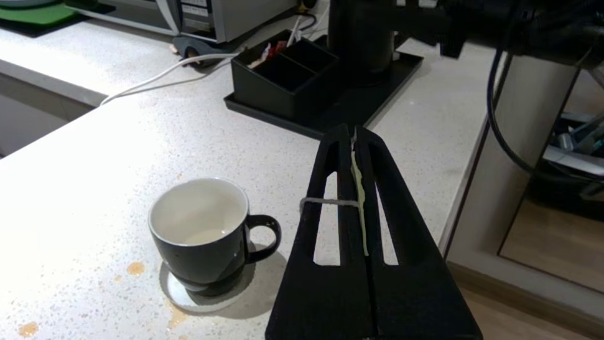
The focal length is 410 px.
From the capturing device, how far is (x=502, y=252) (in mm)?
1236

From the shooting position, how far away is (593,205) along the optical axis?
161.8 centimetres

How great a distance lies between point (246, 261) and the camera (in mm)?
428

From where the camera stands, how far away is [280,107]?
0.64 m

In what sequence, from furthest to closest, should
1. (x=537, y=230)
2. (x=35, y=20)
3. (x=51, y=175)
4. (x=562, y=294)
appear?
1. (x=537, y=230)
2. (x=562, y=294)
3. (x=35, y=20)
4. (x=51, y=175)

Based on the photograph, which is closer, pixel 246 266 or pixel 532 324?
pixel 246 266

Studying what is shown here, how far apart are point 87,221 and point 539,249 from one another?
1.58m

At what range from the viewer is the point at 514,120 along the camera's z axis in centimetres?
98.9

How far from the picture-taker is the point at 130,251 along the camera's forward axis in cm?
46.7

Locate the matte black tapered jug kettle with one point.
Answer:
(362, 25)

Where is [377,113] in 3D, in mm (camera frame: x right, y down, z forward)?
(129, -95, 682)

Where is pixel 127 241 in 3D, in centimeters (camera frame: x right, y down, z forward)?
(-20.1, 8.3, 47.8)

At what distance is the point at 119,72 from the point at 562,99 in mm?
976

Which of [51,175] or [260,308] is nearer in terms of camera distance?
[260,308]

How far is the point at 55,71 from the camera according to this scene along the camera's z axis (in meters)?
0.83

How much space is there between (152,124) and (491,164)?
857 millimetres

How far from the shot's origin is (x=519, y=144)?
101.3 centimetres

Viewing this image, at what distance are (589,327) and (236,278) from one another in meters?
1.29
